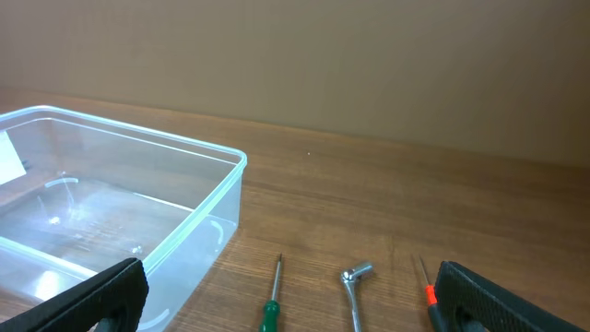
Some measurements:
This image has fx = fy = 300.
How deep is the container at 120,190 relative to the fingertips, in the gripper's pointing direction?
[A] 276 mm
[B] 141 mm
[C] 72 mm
[A] 276 mm
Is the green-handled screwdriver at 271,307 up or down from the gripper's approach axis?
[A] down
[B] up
[A] down
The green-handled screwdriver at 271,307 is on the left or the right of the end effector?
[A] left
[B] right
[A] left
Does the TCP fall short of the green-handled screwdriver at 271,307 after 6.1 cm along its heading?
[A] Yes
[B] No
[A] Yes
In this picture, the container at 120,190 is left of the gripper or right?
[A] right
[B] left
[B] left
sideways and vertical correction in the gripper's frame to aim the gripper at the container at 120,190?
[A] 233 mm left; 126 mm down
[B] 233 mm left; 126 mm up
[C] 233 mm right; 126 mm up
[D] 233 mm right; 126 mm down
[A] 233 mm left; 126 mm down
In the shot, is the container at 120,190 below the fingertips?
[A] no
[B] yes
[A] no
